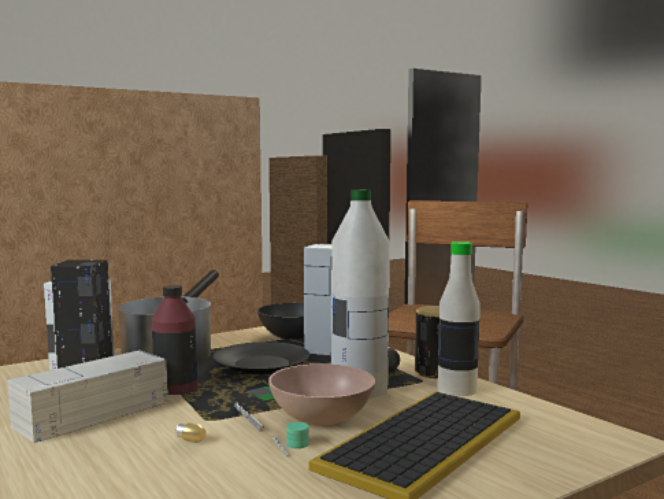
[request] How far off is the bottle at (x=175, y=340) from whoever took this picture? Roughly is fine.
[reply] about 1.0 m
[request] How far off is the keyboard at (x=415, y=446) from whoever took this picture? Roughly is fine.
[reply] about 0.8 m
[request] How far off is the surface at (x=206, y=122) from whoever took this picture? Roughly is fine.
[reply] about 1.6 m
[request] How far off is the surface at (x=652, y=431) from whoever took this picture? Roughly is fine.
[reply] about 2.4 m
[request] How far off is the surface at (x=604, y=406) from whoever took this picture? Roughly is fine.
[reply] about 2.7 m
[request] How far off is the bowl at (x=284, y=324) from whoever took this picture? Roughly is fine.
[reply] about 1.3 m
[request] Please compare the cylinder at (x=297, y=435) and the surface at (x=118, y=292) and say which is nearer to the camera.
[reply] the cylinder at (x=297, y=435)
